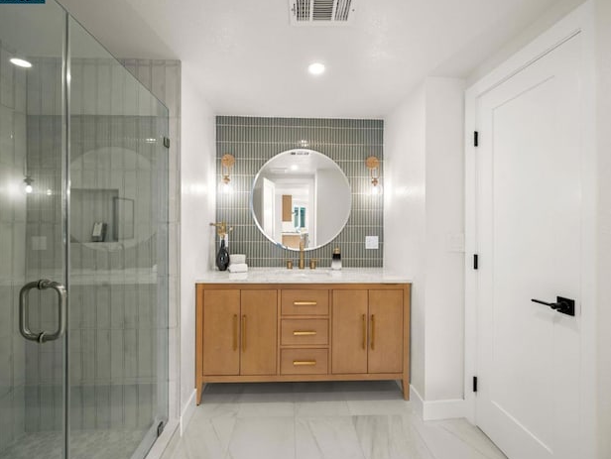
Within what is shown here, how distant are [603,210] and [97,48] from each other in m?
2.06

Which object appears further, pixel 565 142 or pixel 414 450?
pixel 414 450

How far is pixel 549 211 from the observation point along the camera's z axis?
1.63 m

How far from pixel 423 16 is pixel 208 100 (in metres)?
1.71

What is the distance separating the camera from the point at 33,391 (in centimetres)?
112

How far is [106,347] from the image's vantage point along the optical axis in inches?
60.6

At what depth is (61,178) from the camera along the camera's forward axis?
118 cm

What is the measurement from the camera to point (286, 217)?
316cm

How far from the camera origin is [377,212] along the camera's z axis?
3.25m

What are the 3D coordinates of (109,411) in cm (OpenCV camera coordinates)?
(-88, 82, 156)

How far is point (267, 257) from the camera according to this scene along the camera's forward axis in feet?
10.4

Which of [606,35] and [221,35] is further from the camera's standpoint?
[221,35]

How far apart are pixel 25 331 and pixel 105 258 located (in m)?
0.50

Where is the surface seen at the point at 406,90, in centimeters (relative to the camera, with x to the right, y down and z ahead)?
(72, -100, 251)

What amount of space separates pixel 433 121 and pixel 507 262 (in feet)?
3.24

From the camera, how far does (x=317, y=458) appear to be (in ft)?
6.27

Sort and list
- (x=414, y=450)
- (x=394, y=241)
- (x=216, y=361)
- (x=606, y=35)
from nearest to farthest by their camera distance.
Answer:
(x=606, y=35), (x=414, y=450), (x=216, y=361), (x=394, y=241)

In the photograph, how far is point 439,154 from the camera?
228cm

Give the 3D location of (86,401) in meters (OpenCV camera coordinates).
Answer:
(-0.87, 0.69, 1.39)

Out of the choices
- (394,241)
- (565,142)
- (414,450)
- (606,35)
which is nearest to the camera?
(606,35)

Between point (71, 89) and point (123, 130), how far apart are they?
17.0 inches

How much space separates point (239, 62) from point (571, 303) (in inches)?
82.2

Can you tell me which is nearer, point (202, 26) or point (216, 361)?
point (202, 26)
